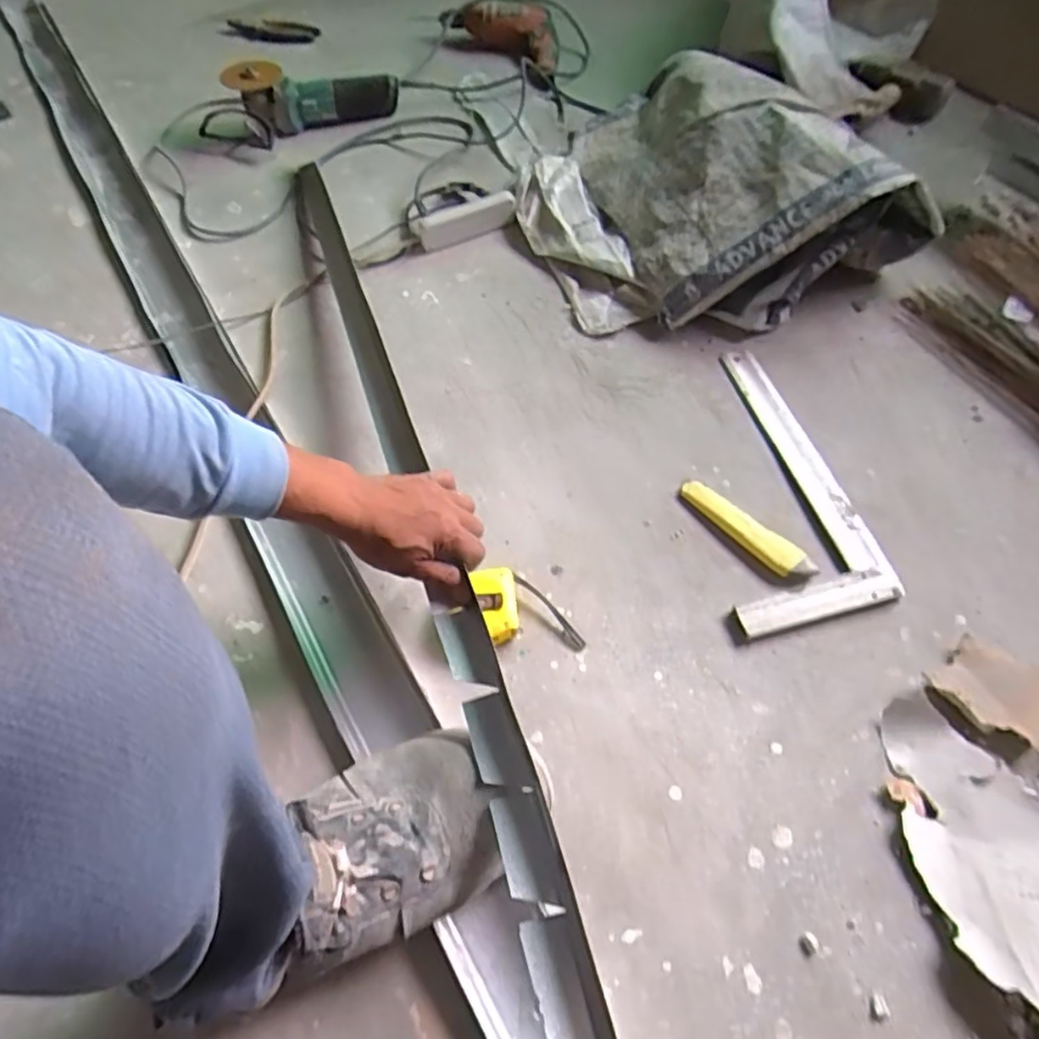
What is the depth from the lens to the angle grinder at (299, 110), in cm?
110.4
